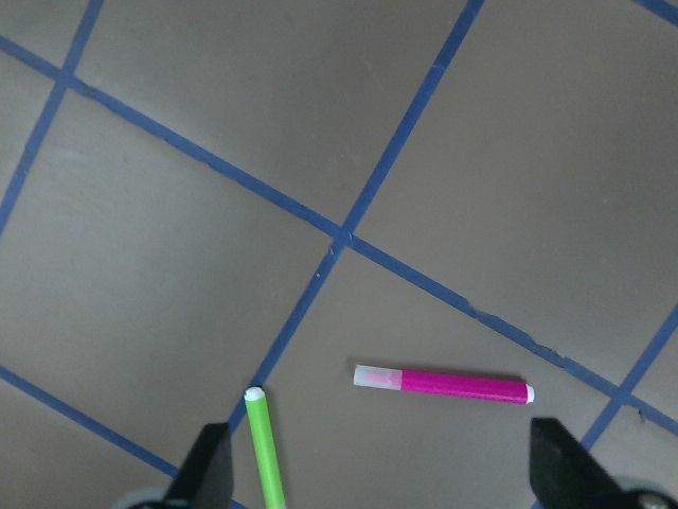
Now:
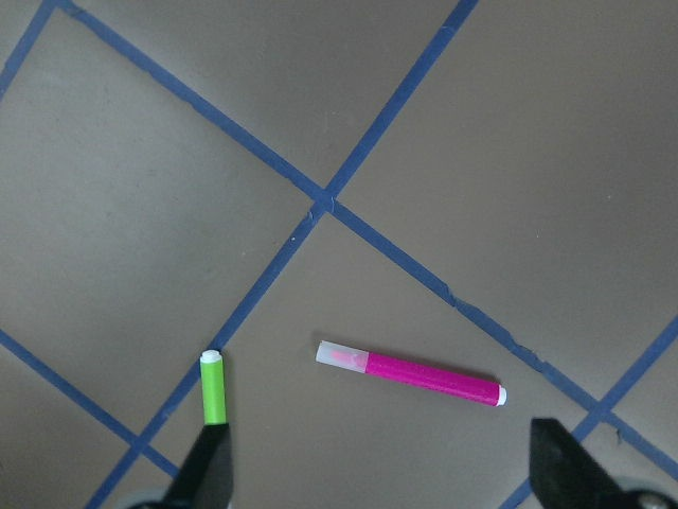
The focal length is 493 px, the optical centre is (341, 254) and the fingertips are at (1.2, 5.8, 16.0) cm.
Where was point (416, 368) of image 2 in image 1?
[448, 379]
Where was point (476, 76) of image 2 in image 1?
[470, 107]
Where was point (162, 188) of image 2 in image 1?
[189, 243]
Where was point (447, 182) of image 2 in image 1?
[455, 206]
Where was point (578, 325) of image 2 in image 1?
[592, 319]
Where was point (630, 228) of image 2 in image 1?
[628, 227]
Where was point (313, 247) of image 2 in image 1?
[337, 280]
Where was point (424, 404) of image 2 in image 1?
[458, 411]
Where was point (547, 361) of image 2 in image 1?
[566, 356]
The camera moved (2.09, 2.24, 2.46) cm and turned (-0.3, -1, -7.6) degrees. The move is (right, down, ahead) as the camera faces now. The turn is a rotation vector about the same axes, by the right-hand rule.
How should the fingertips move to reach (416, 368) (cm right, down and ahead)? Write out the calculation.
Same point in image 1: (448, 379)
Lens distortion: small
Without the rotation = (448, 379) rotated by (0.3, 1, 7.6) degrees = (439, 390)
Disparity in x = 439 - 416 = 23 px
Pixels from centre = 439 - 341 = 98 px
Depth = (focal length * move right - pixels from centre * move ahead) / disparity = (493 * 2.09 - 98 * 2.46) / 23 = (1030.37 - 241.08) / 23 = 789.29 / 23 = 34.3 cm
Right of the camera = (x - centre x) * depth / focal length = (416 - 341) * 34.3 / 493 = 5.2 cm
Down from the camera = (y - centre y) * depth / focal length = (368 - 254) * 34.3 / 493 = 7.9 cm
From the fingertips = (right, down, depth) - fingertips = (5.2, 7.9, 34.3) - (1.2, 5.8, 16.0) = (4.0, 2.1, 18.3) cm
Between the fingers? no
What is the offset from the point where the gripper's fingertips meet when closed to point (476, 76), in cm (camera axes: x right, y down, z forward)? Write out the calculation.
Same point in image 1: (470, 107)
Lens distortion: small
Without the rotation = (470, 107) rotated by (0.3, 1, 7.6) degrees = (498, 122)
Disparity in y = 122 - 76 = 46 px
Pixels from centre = 122 - 254 = -132 px
Depth = (focal length * move down - pixels from centre * move ahead) / disparity = (493 * 2.24 - (-132) * 2.46) / 46 = (1104.32 - (-324.72)) / 46 = 1429.04 / 46 = 31.1 cm
Right of the camera = (x - centre x) * depth / focal length = (476 - 341) * 31.1 / 493 = 8.5 cm
Down from the camera = (y - centre y) * depth / focal length = (76 - 254) * 31.1 / 493 = -11.2 cm
From the fingertips = (right, down, depth) - fingertips = (8.5, -11.2, 31.1) - (1.2, 5.8, 16.0) = (7.3, -17.0, 15.1) cm
Between the fingers? no
